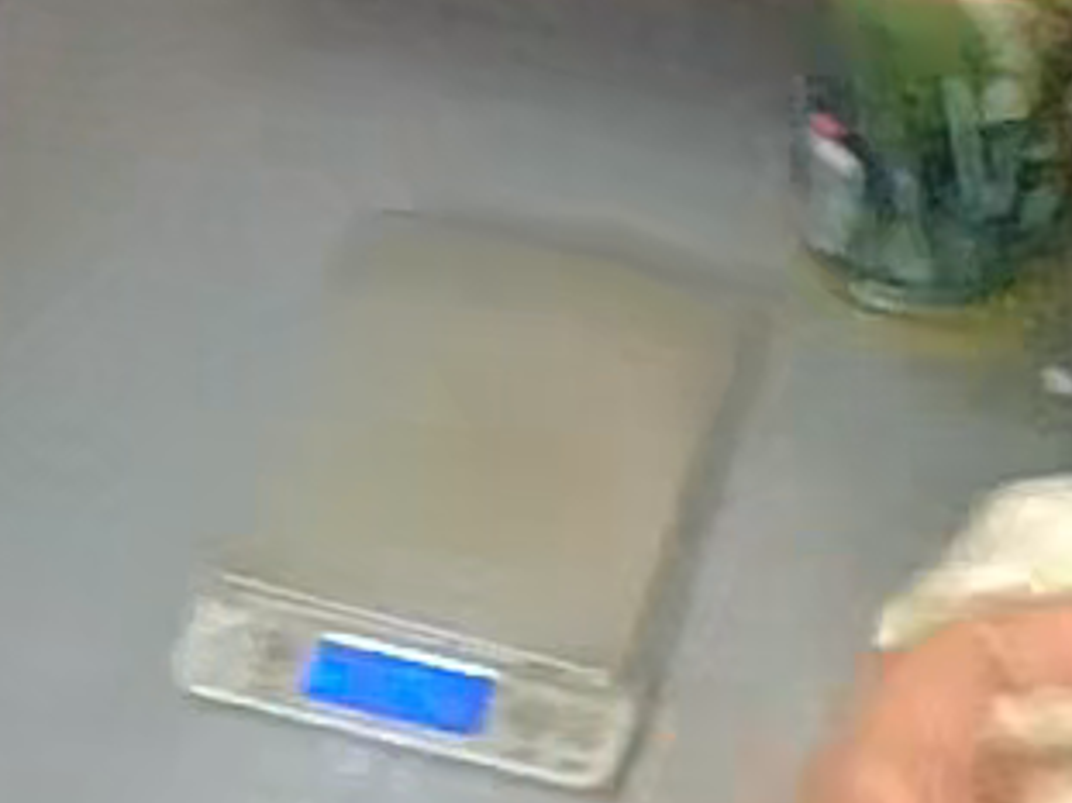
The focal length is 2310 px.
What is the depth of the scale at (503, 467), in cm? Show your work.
Endpoints: (555, 227), (392, 748)
Actual span: about 13.1 cm
Span in pixels = sqrt((555 - 392)^2 + (748 - 227)^2) = 546 px
Depth = focal length * actual span / span in pixels = 2310 * 13.1 / 546 = 55.4 cm
